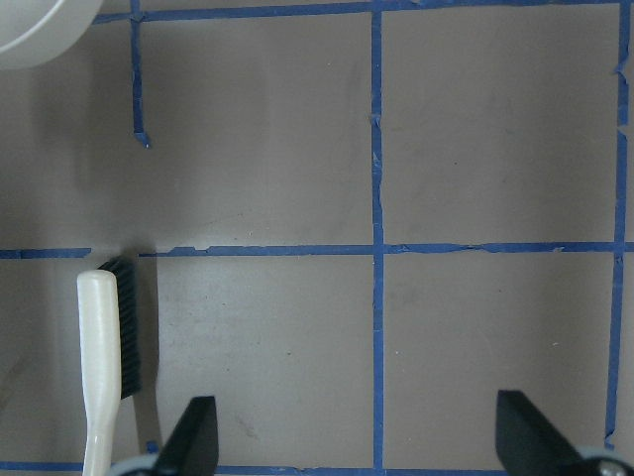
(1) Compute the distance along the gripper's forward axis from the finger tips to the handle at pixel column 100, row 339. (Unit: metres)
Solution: 0.27 metres
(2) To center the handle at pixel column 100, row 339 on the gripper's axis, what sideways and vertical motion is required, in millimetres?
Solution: left 220 millimetres, down 69 millimetres
